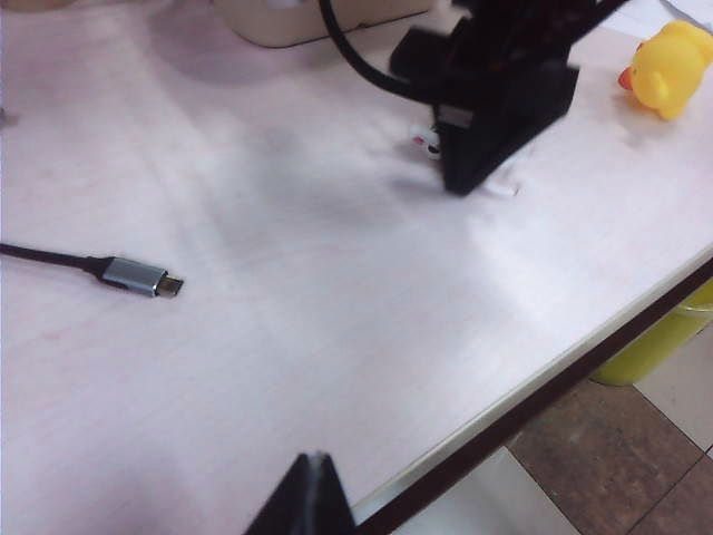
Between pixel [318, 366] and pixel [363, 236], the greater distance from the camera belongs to pixel [363, 236].
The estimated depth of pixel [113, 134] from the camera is 253 millimeters.
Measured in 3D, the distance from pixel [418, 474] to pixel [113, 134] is 214 millimeters.
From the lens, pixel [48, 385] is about 170 millimeters away.
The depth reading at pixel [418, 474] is 164 millimeters.
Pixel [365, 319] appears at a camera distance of 192 millimeters.
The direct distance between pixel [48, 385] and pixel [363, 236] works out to 127 millimeters.
